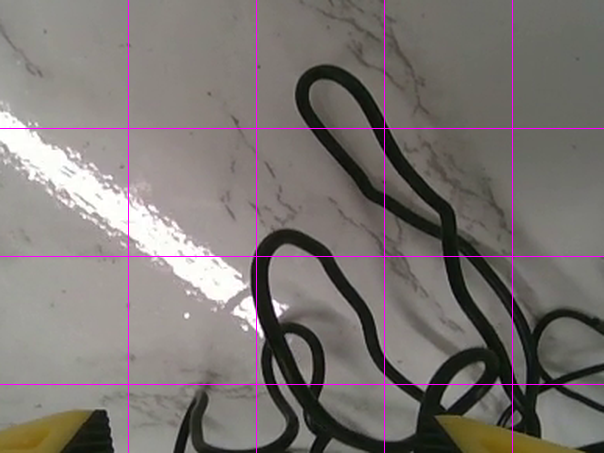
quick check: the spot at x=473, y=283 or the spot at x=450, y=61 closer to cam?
spot at x=450, y=61
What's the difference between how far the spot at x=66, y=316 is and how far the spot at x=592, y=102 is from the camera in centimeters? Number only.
2.1
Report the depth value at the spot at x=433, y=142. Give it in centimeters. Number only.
13.2
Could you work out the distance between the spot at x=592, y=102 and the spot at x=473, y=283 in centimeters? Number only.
4.7
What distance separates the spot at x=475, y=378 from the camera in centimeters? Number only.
15.6
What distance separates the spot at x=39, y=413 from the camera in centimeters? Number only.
16.1
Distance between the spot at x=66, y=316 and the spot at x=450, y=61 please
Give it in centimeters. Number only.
10.7
